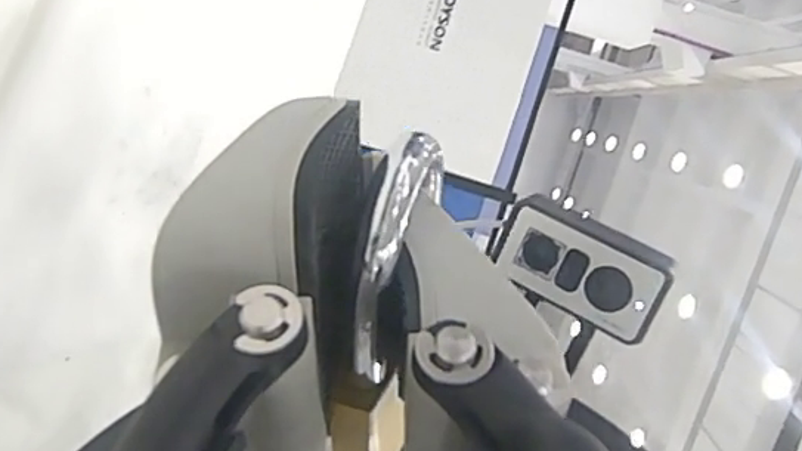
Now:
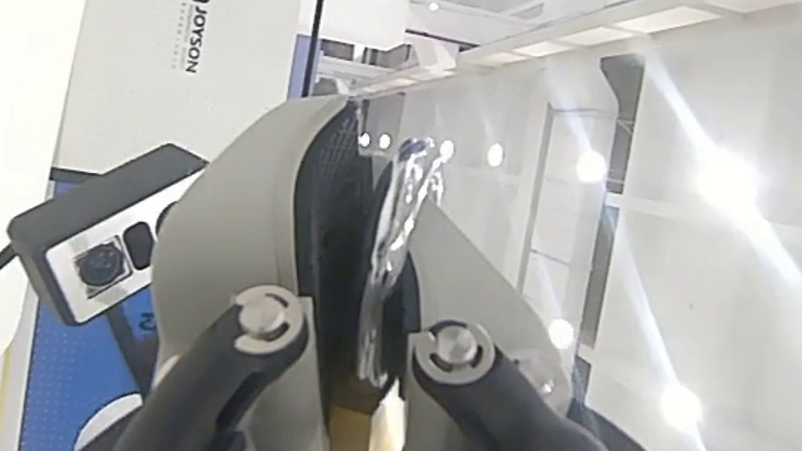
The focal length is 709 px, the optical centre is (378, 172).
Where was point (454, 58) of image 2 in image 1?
[703, 65]
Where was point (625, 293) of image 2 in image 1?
out of view
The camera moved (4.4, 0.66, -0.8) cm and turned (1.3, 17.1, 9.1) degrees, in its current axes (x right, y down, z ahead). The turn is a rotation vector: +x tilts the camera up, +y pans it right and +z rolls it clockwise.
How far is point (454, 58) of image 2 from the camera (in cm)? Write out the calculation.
In image 1: (703, 65)
Lens distortion: small
With the camera's turn undone = (703, 65) rotated by (-1.3, -17.1, -9.1) degrees = (454, 59)
Shift in y = 59 - 58 = 1 px, too small to triangulate
Depth ≈ 820.6 cm
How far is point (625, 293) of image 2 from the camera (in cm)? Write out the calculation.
In image 1: out of view, so can't triangulate
Depth ≈ 690.8 cm
